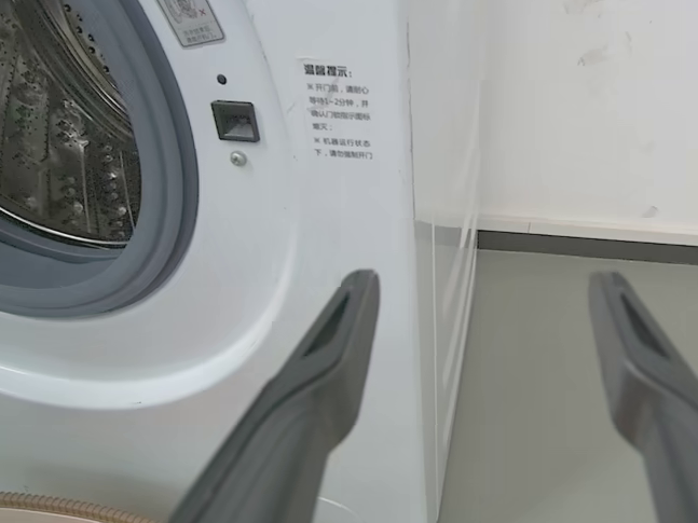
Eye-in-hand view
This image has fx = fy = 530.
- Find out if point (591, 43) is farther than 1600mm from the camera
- no
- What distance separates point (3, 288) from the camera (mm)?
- It's about 465mm away.
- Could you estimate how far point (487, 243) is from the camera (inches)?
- The camera is 39.0in from point (487, 243).
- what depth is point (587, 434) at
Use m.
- Maybe 0.644m.
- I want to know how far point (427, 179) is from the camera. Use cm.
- Roughly 31.9cm from the viewpoint.
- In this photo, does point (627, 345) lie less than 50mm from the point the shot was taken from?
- no
